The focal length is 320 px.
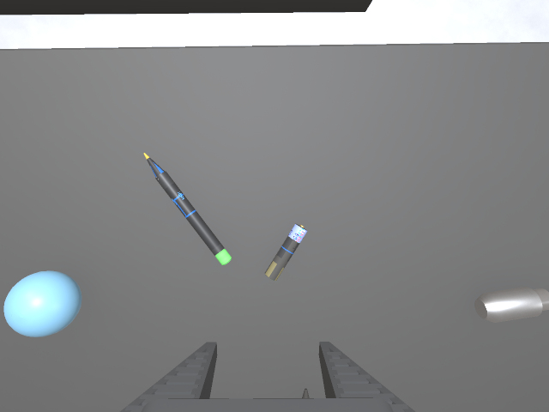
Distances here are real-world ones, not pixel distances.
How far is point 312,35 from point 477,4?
46.5 centimetres

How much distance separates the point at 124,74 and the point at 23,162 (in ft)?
0.318

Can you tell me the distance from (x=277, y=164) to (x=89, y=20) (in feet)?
2.944

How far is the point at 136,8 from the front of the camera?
821 millimetres

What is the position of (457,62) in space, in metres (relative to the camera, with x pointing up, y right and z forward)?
(0.108, 0.138, 0.243)

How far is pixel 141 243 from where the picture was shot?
240mm

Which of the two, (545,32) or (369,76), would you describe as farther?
(545,32)

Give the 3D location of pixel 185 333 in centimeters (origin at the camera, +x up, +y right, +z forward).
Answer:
(-9.7, -6.8, 24.6)

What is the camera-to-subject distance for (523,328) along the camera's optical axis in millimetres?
259

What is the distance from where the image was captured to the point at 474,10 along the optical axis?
0.889 metres

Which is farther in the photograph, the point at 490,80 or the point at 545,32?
the point at 545,32

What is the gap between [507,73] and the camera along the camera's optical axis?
24.5 centimetres

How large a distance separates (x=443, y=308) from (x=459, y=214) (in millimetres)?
75

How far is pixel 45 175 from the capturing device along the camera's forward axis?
0.234 metres

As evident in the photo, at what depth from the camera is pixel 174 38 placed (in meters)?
0.856

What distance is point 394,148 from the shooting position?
244mm
